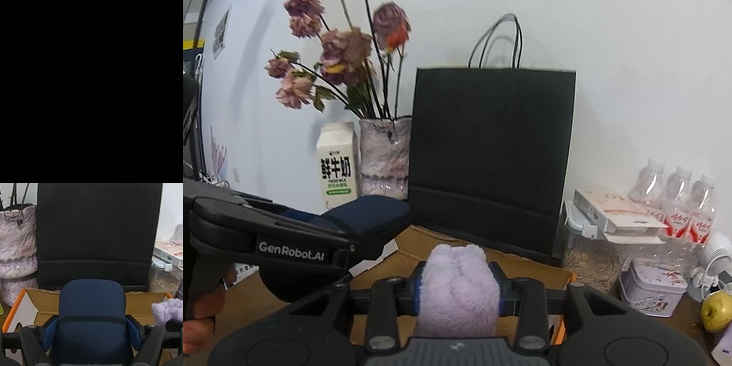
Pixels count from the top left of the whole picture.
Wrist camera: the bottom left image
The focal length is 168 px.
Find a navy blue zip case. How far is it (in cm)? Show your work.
Pixel: (92, 305)
Edges: (57, 322), (126, 321)
Apparent size = sqrt((126 - 57)^2 + (322 - 321)^2) = 69 px
Actual size ≈ 5.6 cm
Distance from the camera = focal length * actual size / apparent size = 168 * 5.6 / 69 = 13.6 cm
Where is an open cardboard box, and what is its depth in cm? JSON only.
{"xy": [39, 306], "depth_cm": 36.5}
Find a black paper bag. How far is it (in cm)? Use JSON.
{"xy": [100, 226], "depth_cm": 32.1}
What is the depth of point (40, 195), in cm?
27.8
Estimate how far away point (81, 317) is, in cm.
12.9
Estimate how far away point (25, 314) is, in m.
0.32
